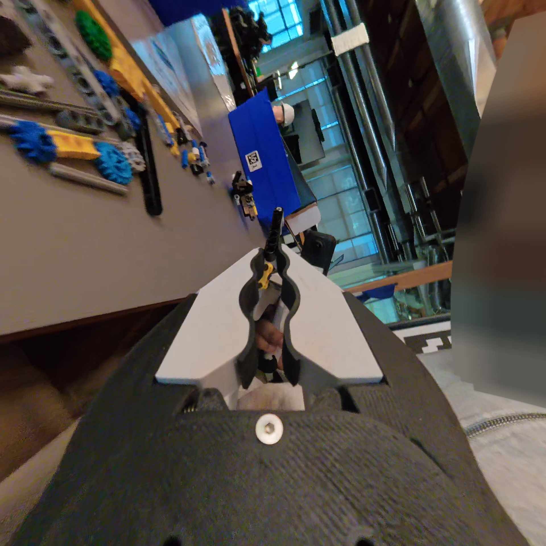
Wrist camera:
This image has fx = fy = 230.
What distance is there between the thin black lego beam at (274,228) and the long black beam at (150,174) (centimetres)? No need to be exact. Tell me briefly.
Roughly 9 centimetres.

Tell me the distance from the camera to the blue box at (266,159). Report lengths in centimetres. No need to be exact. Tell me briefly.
52 centimetres.

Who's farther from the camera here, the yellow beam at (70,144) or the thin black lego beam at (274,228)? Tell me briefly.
The thin black lego beam.

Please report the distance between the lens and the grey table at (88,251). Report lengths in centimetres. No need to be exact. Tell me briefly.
Depth: 10 centimetres.

